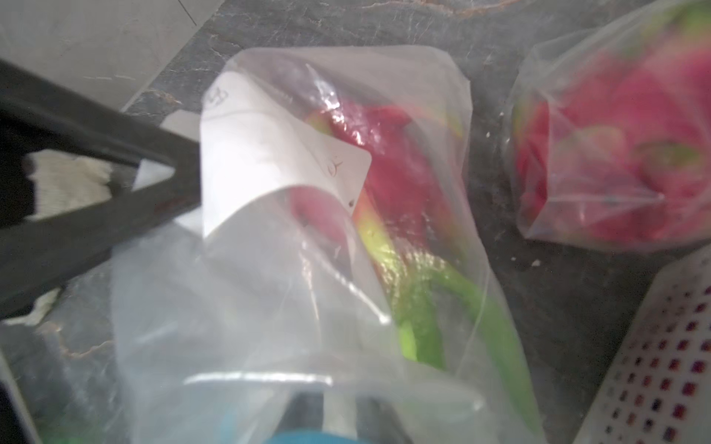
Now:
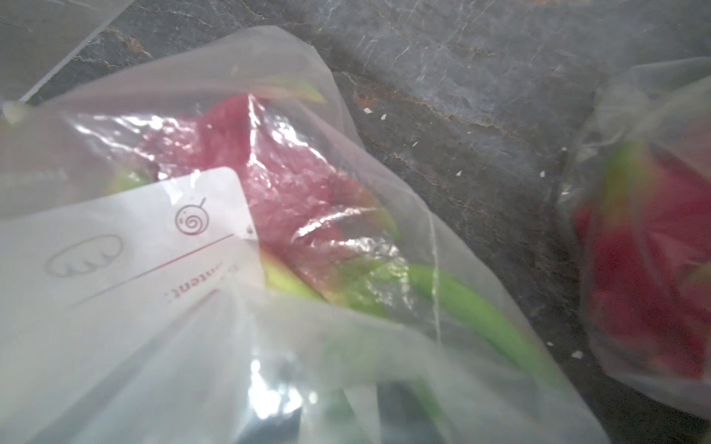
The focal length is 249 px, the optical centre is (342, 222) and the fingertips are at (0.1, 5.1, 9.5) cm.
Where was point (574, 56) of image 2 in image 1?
[498, 47]
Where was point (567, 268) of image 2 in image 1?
[513, 197]
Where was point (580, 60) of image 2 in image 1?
[503, 49]
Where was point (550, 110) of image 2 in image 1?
[487, 88]
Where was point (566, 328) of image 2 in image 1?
[523, 244]
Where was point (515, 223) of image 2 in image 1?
[473, 174]
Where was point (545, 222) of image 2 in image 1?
[495, 168]
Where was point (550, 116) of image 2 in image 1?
[487, 93]
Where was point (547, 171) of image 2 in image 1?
[491, 131]
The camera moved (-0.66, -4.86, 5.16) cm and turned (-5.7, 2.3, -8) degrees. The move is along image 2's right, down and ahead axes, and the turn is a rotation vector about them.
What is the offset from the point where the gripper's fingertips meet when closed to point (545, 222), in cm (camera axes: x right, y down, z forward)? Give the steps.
Same point in image 1: (495, 168)
Lens distortion: small, but non-square pixels can throw off triangulation
Estimated depth ~ 17.5 cm
Right of the camera = (x - centre x) * depth / focal length = (545 - 342) * 17.5 / 249 = 14.3 cm
Down from the camera = (y - centre y) * depth / focal length = (222 - 222) * 17.5 / 249 = 0.0 cm
Offset = (right, down, depth) - fingertips = (14.3, 0.0, 17.5) - (0.1, 5.1, 9.5) = (14.2, -5.1, 8.0) cm
Would the fingertips close on that exact spot? no
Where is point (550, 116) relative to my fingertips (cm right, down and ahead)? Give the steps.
Same point in image 1: (487, 93)
Lens distortion: small
With the camera's turn undone = (487, 93) rotated by (5.7, -2.3, 8) degrees = (500, 86)
Parallax in x = 500 - 550 = -50 px
Pixels from centre = 500 - 342 = 158 px
Depth = (focal length * move right - pixels from centre * move ahead) / parallax = (249 * (-0.66) - 158 * 5.16) / (-50) = (-164.34 - 815.28) / (-50) = -979.62 / (-50) = 19.6 cm
Right of the camera ~ 16.4 cm
Down from the camera ~ -7.8 cm
Offset = (right, down, depth) - fingertips = (16.4, -7.8, 19.6) - (0.1, 5.1, 9.5) = (16.3, -12.9, 10.1) cm
Would the fingertips close on that exact spot? no
